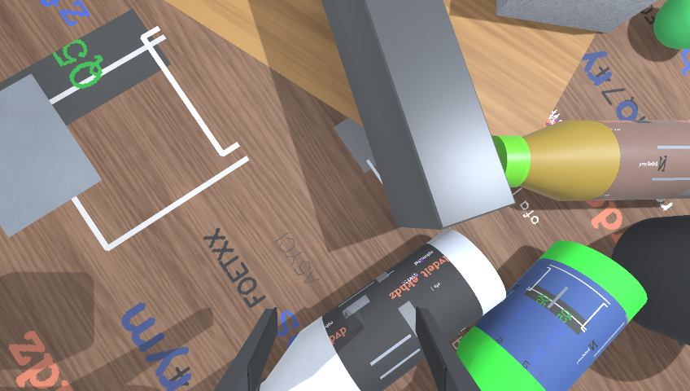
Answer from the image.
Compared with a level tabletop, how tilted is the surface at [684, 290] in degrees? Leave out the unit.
87

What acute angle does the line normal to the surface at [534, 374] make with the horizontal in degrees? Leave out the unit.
78

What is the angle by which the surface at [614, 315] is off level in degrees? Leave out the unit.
9

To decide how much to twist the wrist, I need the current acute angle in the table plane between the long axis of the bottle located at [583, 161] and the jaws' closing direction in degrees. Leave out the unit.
1

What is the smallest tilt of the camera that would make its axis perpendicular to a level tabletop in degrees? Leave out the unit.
6

